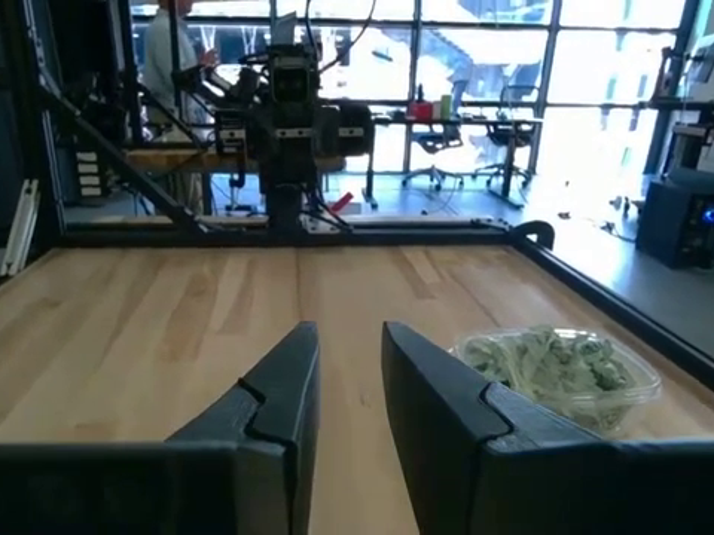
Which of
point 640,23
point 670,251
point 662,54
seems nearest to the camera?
point 670,251

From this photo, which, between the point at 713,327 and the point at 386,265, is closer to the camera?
the point at 386,265

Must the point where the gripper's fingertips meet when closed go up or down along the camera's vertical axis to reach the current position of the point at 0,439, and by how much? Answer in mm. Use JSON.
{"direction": "down", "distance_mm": 106}

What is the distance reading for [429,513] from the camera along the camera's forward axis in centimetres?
7.8

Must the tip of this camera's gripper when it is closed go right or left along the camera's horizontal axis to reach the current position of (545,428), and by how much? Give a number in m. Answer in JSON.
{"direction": "right", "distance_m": 0.022}

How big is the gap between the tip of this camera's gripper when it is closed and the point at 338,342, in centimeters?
37.9

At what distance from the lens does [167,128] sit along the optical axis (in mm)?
1996

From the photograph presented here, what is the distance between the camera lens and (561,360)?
14.45 inches

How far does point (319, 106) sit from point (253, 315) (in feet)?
0.836

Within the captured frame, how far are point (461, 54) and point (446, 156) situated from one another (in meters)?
0.881

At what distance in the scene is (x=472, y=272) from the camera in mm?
685

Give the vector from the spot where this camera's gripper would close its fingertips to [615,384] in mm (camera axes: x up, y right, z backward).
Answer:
(-65, 182, -251)

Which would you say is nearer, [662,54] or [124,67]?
[124,67]

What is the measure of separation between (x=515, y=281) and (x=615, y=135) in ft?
14.891

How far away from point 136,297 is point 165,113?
155.2 centimetres

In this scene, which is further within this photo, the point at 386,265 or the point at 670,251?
the point at 670,251

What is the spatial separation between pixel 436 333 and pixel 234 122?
0.325 m

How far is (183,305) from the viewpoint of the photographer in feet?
1.791

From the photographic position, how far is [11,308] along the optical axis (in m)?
0.514

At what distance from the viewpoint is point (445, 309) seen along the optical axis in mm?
566

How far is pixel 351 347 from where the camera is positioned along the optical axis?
47.9 cm

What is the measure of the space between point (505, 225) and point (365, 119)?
379 millimetres

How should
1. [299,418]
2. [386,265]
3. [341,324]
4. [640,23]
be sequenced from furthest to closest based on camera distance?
[640,23] > [386,265] > [341,324] > [299,418]

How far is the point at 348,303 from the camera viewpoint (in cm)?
57.2

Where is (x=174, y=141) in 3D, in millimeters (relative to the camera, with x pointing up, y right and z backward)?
(499, -723, -1864)

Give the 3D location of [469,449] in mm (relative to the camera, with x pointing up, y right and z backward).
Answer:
(-23, 14, -62)

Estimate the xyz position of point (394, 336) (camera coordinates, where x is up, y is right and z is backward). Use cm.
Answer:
(-1.4, 0.7, -9.7)
